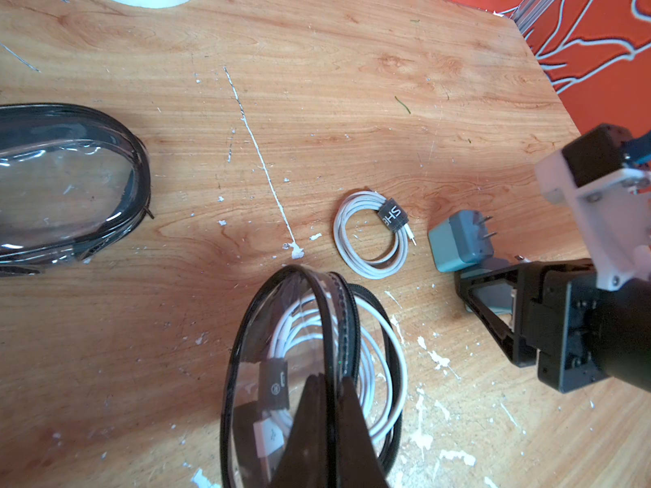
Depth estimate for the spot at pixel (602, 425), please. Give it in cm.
25.2
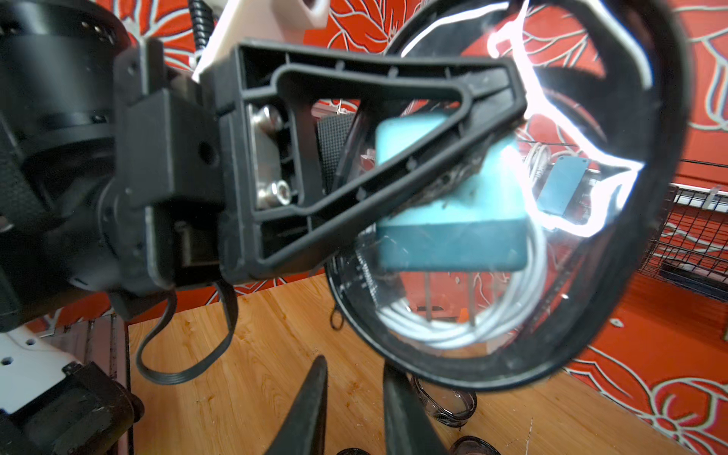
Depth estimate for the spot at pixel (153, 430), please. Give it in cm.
33.3
